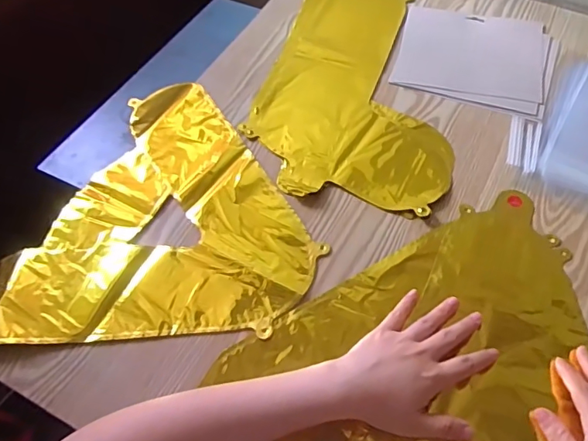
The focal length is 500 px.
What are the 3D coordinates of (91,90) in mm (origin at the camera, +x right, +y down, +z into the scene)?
(-415, -267, 1057)

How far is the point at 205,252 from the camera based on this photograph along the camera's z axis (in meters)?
0.544

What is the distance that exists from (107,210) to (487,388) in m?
0.445

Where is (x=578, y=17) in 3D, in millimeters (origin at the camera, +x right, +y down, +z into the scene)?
(422, -302, 717)

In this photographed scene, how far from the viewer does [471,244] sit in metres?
0.524

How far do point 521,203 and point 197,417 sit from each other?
15.77 inches

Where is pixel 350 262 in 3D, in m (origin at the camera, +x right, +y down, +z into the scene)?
(0.059, 0.044, 0.523)

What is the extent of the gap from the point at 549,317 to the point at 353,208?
229mm

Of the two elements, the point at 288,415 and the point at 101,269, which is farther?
the point at 101,269

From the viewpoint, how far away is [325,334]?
48.7 cm

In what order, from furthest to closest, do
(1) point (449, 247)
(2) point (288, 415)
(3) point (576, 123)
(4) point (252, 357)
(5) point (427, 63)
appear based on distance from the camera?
1. (5) point (427, 63)
2. (3) point (576, 123)
3. (1) point (449, 247)
4. (4) point (252, 357)
5. (2) point (288, 415)

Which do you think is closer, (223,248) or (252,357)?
(252,357)

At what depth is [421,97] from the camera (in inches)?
25.72

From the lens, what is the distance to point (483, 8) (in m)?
0.741

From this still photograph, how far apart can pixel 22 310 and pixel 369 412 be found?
0.367m

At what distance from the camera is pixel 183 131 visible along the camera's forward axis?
2.057 feet

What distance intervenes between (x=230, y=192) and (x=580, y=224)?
1.285ft

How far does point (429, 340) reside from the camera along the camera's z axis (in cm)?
44.5

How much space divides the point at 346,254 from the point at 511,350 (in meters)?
0.186

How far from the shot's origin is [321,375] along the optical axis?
0.411 meters

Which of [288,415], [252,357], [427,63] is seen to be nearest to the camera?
[288,415]

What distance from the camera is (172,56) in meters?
0.805

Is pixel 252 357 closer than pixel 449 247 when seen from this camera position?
Yes
